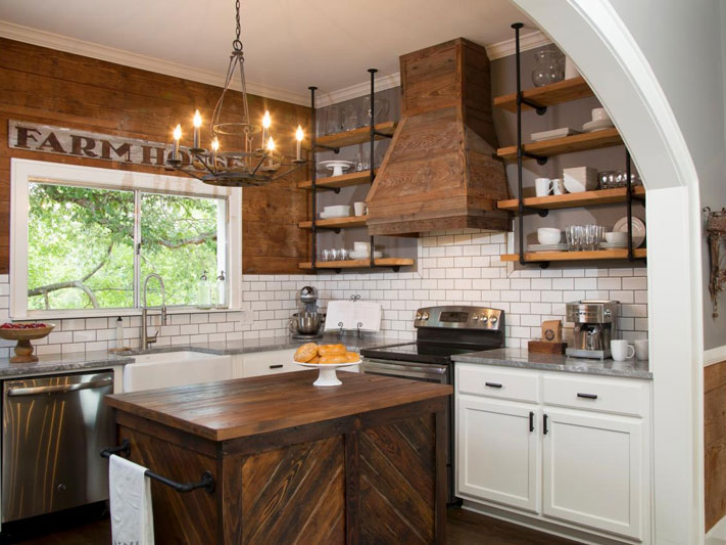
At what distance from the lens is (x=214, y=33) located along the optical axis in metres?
4.31

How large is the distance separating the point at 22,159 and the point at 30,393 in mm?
1519

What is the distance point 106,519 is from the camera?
391 centimetres

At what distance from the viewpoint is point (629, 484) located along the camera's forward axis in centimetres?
323

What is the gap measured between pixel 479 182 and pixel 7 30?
3102mm

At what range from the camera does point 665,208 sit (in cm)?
310

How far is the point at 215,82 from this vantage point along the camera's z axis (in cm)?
517

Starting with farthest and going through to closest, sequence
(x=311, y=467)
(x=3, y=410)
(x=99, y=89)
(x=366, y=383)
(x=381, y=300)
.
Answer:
1. (x=381, y=300)
2. (x=99, y=89)
3. (x=3, y=410)
4. (x=366, y=383)
5. (x=311, y=467)

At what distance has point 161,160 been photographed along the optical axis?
4.85m

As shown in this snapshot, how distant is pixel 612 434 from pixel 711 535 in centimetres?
70

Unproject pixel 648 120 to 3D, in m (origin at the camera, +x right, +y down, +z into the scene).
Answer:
(1.22, -0.65, 2.78)

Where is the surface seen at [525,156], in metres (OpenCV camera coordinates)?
(1.06, -0.76, 4.29)

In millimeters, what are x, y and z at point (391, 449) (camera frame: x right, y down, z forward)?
(114, 702, 2610)

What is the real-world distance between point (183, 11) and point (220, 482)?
2.99 meters

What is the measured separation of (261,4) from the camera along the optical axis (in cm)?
387

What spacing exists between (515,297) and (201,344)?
235cm

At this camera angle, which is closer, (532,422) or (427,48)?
(532,422)

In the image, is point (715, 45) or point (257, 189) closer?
point (715, 45)

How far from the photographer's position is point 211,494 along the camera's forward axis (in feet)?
6.92

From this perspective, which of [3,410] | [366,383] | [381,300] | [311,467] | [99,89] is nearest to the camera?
[311,467]

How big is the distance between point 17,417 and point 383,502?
221cm

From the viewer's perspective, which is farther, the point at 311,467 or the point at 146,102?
the point at 146,102

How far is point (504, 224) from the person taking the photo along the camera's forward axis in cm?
440
